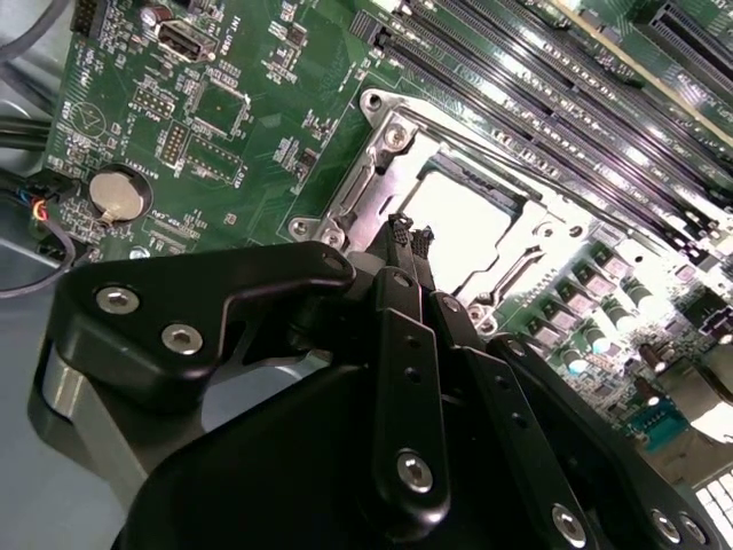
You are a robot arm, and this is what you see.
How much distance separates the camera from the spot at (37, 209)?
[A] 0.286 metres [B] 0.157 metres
[B] 0.157 metres

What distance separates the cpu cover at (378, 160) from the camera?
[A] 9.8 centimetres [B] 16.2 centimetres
[B] 16.2 centimetres

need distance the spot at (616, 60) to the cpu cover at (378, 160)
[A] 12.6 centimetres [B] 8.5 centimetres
[B] 8.5 centimetres

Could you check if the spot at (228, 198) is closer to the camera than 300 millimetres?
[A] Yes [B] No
[A] Yes

